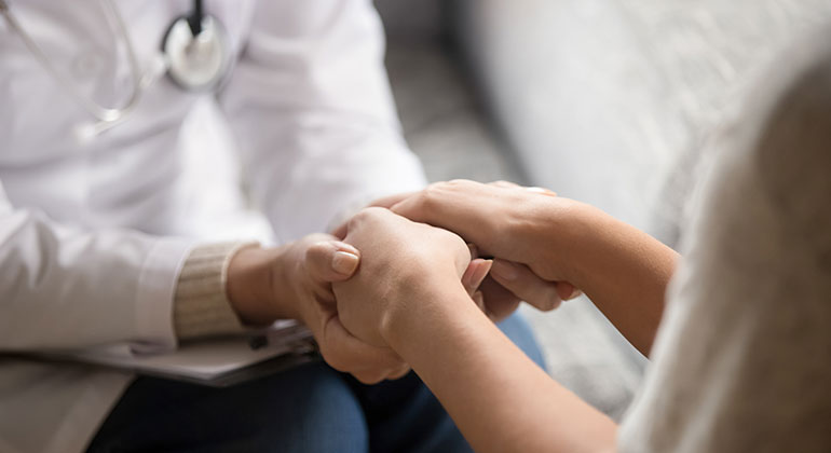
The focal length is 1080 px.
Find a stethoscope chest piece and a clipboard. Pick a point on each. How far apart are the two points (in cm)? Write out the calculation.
Stethoscope chest piece: pixel (196, 54), depth ≈ 88.2 cm
Clipboard: pixel (213, 356), depth ≈ 81.5 cm
Gap in the image plane ≈ 24.0 cm
Depth gap = 88.2 - 81.5 = 6.7 cm
Total distance = sqrt(gap in the image plane^2 + depth gap^2) = sqrt(24.0^2 + 6.7^2) = 24.9 cm
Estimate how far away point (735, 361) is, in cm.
51.6
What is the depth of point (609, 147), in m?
1.064
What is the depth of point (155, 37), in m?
0.862
